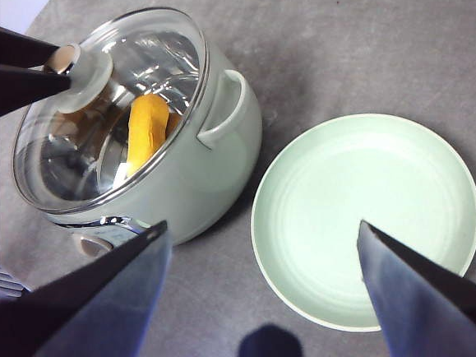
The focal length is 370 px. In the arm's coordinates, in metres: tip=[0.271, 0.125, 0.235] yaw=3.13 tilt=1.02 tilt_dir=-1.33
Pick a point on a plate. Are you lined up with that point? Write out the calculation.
Plate: at (381, 169)
Going straight down, the gripper lands at: (358, 329)
Offset right in the image ≈ 0.040 m
Offset up in the image ≈ 0.139 m
Image right, in the arm's axes = (cos(yaw), sin(yaw)) = (cos(3.13), sin(3.13)) = (-1.000, 0.012)
Image up, in the arm's axes = (-sin(yaw), cos(yaw)) = (-0.012, -1.000)
Move = offset right × image right + offset up × image up = 0.040 × (-1.000, 0.012) + 0.139 × (-0.012, -1.000) = (-0.042, -0.139) m
Target = tip + move = (0.271, 0.125) + (-0.042, -0.139) = (0.229, -0.014) m
Distance to move = √((-0.042)² + (-0.139)²) = 0.145 m
Lined up (within 0.02 m)? 0.145 ≥ 0.02, so no
